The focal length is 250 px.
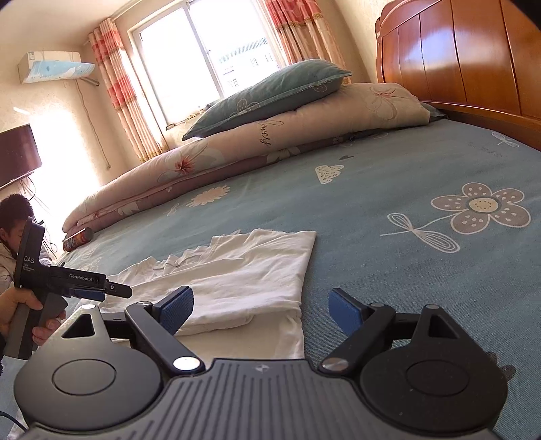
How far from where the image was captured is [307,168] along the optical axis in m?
0.66

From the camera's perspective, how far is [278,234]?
0.38m

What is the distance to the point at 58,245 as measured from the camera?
157.1 cm

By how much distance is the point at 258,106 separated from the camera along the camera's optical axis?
2.836 ft

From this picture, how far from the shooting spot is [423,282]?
0.684 ft

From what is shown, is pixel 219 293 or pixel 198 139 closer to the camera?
pixel 219 293

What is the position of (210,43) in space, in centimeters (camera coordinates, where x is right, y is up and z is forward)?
(-53.2, 196.3, 203.7)

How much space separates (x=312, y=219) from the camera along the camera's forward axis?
0.41 metres

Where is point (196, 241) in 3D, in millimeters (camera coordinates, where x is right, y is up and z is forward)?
(-134, -18, 505)

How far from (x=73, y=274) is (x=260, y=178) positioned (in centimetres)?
60.1

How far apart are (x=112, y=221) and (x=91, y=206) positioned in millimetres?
174

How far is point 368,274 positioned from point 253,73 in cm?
255.6

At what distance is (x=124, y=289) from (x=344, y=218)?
33.7 cm

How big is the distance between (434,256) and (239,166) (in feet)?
2.51

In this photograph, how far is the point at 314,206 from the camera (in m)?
0.44

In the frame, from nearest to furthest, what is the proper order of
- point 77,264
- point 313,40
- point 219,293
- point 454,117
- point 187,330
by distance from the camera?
1. point 187,330
2. point 219,293
3. point 454,117
4. point 77,264
5. point 313,40

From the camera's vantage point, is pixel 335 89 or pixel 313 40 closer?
pixel 335 89

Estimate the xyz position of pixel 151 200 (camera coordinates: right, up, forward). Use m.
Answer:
(-0.483, 0.141, 1.021)

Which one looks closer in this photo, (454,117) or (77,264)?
(454,117)

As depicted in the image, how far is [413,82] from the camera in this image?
832mm

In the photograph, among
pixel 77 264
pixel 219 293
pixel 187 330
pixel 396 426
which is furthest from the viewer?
pixel 77 264

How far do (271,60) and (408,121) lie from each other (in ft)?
6.55

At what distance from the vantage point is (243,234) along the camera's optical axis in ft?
1.40
